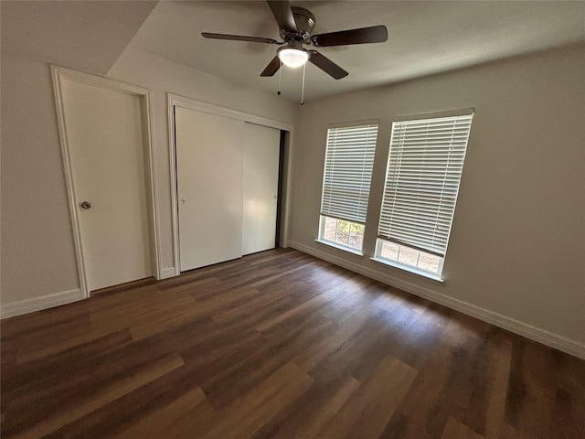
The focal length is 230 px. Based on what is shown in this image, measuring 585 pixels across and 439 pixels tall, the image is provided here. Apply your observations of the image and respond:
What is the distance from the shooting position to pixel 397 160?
284cm

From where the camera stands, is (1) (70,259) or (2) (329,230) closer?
(1) (70,259)

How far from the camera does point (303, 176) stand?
393 cm

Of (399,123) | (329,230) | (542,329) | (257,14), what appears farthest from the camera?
(329,230)

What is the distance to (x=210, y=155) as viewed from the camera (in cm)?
301

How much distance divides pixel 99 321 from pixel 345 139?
3.44 m

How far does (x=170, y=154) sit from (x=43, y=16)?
1403 millimetres

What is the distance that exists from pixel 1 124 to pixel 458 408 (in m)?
3.81

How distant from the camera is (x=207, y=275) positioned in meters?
2.99

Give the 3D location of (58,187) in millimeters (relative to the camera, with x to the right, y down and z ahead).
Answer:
(-2095, -291, 2080)

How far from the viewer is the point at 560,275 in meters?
1.97

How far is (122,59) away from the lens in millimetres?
2221

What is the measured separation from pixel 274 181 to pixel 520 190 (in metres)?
3.02

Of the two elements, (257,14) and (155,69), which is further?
(155,69)

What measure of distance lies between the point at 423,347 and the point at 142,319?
8.09 feet

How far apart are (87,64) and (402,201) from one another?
134 inches

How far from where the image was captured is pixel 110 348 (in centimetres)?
174

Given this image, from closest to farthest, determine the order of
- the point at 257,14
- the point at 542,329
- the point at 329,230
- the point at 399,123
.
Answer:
the point at 257,14 → the point at 542,329 → the point at 399,123 → the point at 329,230

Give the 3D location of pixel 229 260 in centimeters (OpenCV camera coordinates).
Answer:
(-95, 62, 352)

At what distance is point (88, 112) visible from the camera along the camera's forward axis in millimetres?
2203

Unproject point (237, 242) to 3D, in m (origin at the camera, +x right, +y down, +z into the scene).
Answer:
(-0.85, 0.36, 3.54)

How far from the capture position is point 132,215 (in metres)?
2.62

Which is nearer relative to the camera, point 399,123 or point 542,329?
point 542,329
